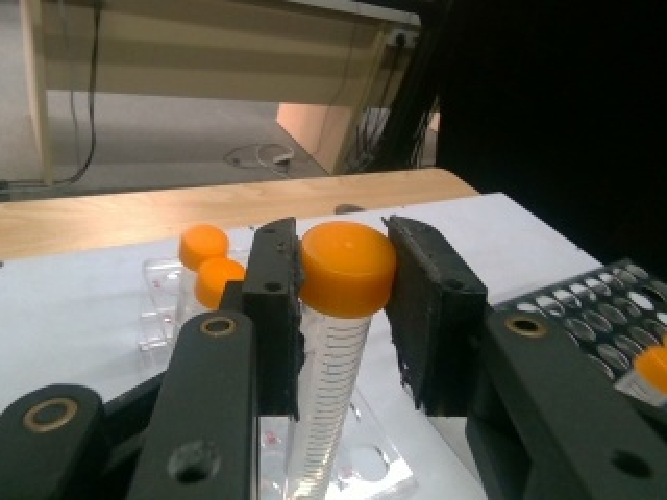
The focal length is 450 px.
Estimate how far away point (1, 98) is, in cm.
187.7
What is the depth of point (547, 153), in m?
1.185
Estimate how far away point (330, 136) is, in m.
1.972
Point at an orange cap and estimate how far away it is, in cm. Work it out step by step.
Pixel: (349, 261)
Edges: (306, 268), (393, 271)
Size in the image = sqrt((393 - 306)**2 + (271 - 268)**2) = 87 px
Physical size ~ 1.9 cm
Distance = focal length * physical size / size in the image = 450 * 1.9 / 87 = 9.8 cm
